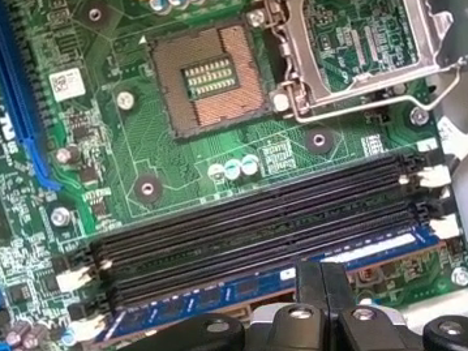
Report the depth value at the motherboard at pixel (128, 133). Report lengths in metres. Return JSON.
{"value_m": 0.215}

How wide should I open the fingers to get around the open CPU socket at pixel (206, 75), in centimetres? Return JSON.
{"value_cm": 4.0}

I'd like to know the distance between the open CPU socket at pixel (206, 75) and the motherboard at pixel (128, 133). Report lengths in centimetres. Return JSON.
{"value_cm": 4.1}

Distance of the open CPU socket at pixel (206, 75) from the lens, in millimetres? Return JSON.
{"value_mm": 213}

